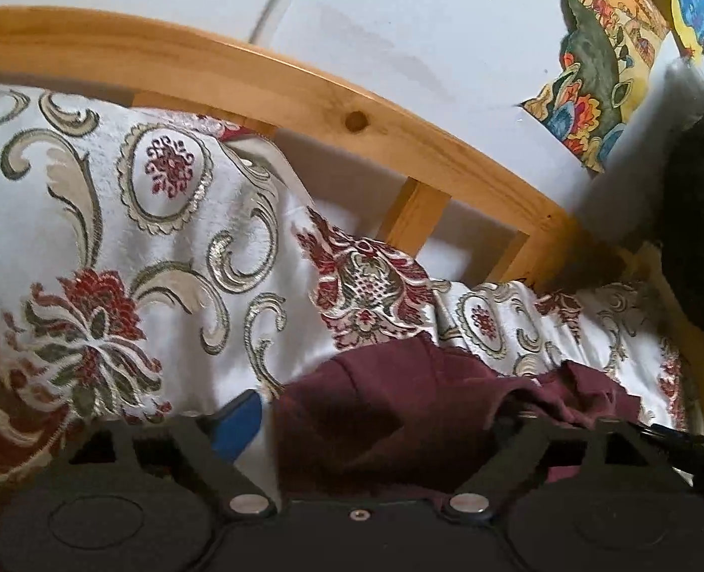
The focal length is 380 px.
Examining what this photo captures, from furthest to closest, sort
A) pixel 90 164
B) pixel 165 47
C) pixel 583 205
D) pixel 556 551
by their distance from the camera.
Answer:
pixel 583 205 > pixel 165 47 > pixel 90 164 > pixel 556 551

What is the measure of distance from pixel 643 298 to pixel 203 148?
1.930 ft

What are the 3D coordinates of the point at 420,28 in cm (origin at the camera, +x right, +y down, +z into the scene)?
(6.9, -27.2, 32.3)

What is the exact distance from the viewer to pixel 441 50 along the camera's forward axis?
34.3 centimetres

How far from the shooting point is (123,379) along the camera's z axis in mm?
131

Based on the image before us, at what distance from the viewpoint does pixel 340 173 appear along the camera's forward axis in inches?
13.42

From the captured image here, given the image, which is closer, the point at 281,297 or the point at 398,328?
the point at 281,297

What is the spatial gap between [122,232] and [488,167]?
337mm

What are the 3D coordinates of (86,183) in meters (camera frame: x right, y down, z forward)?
(-0.132, -0.053, 0.149)

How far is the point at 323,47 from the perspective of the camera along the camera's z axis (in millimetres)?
313

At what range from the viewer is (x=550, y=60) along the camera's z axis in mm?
375

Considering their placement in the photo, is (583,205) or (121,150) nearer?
(121,150)

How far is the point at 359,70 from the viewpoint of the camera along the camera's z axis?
33.5 centimetres

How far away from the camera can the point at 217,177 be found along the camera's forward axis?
225mm

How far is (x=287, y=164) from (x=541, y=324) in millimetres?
344

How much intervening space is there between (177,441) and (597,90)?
0.62 metres

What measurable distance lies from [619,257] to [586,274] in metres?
0.09

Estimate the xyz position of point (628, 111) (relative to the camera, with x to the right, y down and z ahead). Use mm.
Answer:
(452, -298, 447)

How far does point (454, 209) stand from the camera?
0.41m

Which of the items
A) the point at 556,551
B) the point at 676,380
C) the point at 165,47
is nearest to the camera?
the point at 556,551

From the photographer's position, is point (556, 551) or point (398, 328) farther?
point (398, 328)

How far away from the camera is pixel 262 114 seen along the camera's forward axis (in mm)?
271

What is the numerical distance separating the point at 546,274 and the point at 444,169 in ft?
0.84
